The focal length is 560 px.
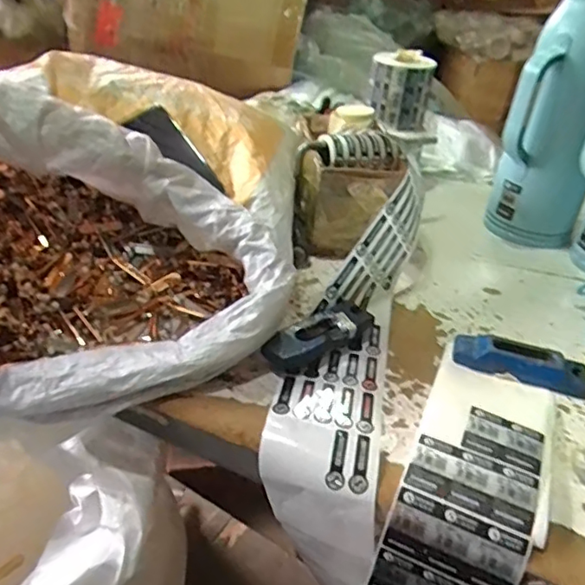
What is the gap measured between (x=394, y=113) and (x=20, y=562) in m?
0.817

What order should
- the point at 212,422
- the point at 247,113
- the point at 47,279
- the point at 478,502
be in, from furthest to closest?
the point at 247,113 → the point at 47,279 → the point at 212,422 → the point at 478,502

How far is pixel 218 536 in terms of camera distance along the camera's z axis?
104.2 cm

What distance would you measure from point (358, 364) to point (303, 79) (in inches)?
36.96

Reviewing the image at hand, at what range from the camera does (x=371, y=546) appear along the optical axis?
0.459 metres

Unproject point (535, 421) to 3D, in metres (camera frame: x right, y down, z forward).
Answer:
(0.228, 0.121, 0.531)

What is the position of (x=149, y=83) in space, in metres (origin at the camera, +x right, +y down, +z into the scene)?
(-0.197, -0.288, 0.778)

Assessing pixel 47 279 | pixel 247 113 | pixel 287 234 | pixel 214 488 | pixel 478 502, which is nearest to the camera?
pixel 478 502

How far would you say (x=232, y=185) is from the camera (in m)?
0.693

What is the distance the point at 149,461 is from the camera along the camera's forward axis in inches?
22.07

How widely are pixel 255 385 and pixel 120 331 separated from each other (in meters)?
0.155

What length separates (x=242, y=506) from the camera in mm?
1267

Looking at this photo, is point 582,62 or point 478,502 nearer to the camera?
point 478,502

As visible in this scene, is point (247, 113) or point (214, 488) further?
point (214, 488)

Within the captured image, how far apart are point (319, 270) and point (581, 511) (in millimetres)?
404

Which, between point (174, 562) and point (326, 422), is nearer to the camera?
point (326, 422)

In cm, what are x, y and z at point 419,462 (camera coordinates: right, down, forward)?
(10.5, 14.0, 46.6)

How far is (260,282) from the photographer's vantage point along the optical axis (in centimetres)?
56.7

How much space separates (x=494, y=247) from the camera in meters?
0.845

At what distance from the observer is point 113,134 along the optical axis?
616mm

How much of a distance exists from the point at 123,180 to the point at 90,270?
0.105 m

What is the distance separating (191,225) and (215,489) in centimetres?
81.2

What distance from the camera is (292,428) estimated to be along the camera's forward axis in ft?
1.622
